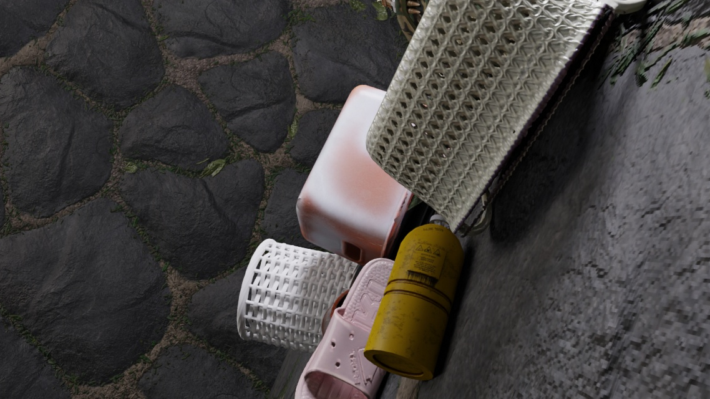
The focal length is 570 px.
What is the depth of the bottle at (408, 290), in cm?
58.1
